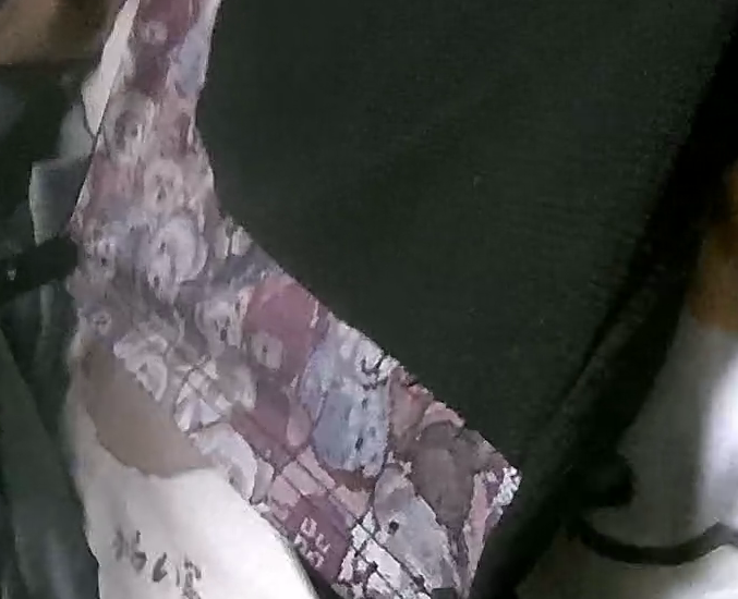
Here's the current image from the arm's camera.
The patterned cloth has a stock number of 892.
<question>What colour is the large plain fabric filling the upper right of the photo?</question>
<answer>Black or very dark grey</answer>
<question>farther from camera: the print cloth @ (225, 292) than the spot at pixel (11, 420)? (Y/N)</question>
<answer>N.</answer>
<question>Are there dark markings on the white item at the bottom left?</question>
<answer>Yes, there are dark markings on the white item.</answer>
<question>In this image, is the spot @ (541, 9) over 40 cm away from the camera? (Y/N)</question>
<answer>N.</answer>
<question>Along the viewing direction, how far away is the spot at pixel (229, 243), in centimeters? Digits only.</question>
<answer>28.5</answer>
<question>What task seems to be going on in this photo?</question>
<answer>Fabric items seem to be being handled or sorted.</answer>
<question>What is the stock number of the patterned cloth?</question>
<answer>892</answer>
